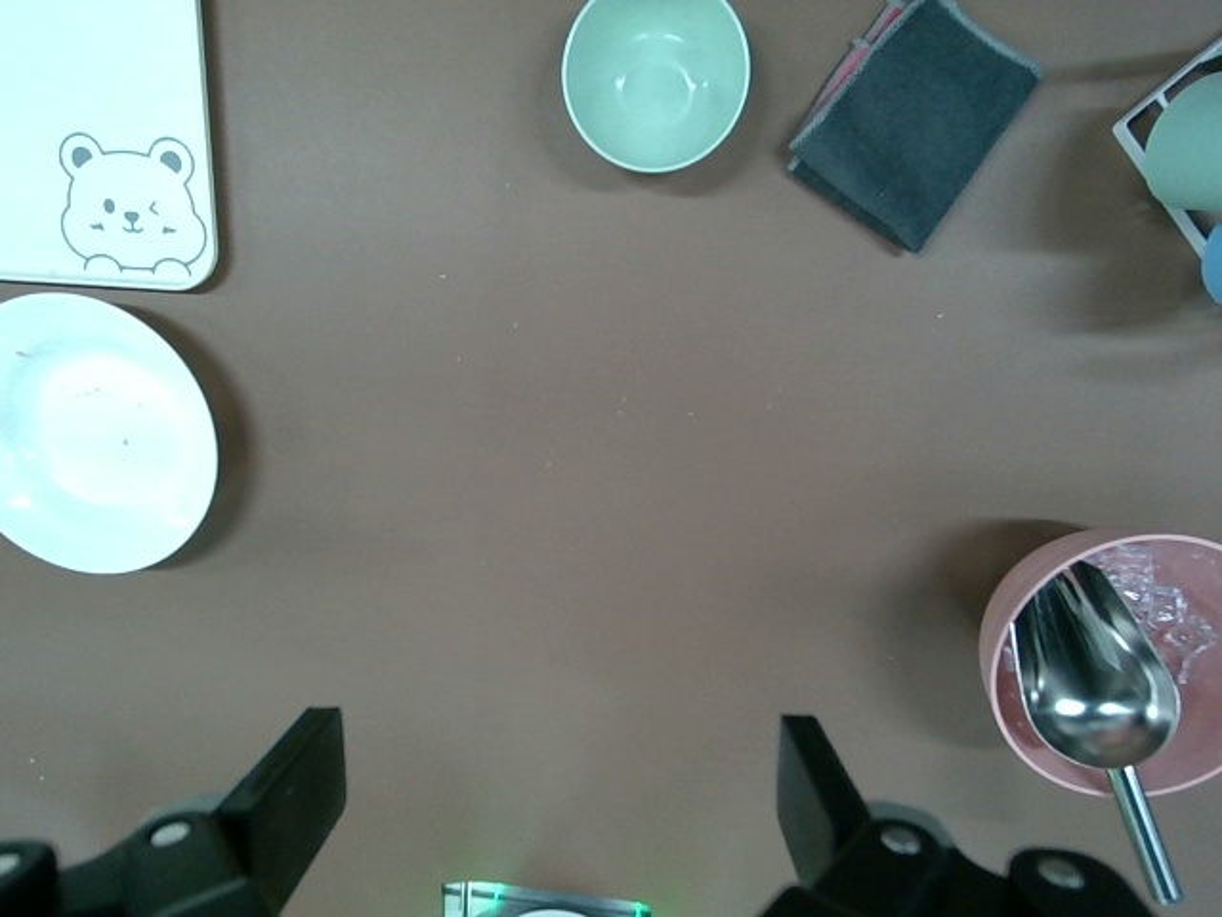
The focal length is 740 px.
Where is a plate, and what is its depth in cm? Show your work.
Location: (107, 434)
Edges: (108, 304), (108, 572)
Span in pixels = 572 − 304 = 268 px
True span ≈ 21.9 cm
Distance = focal length × true span / span in pixels = 740 × 21.9 / 268 = 60.5 cm
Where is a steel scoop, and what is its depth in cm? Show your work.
Location: (1100, 698)
Edges: (1079, 761), (1179, 697)
Span in pixels = √((1179 − 1079)² + (761 − 697)²) = 119 px
True span ≈ 8.0 cm
Distance = focal length × true span / span in pixels = 740 × 8.0 / 119 = 49.7 cm
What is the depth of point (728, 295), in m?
0.55
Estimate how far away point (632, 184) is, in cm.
53.8
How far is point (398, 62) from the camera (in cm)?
53.0
